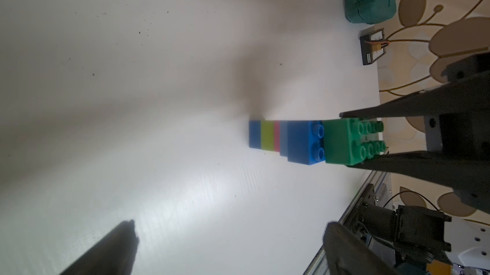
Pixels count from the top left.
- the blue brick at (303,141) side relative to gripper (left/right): Right
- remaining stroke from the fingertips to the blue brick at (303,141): 8 centimetres
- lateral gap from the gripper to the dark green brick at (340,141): Right: 9 centimetres
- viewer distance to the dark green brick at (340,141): 15 centimetres
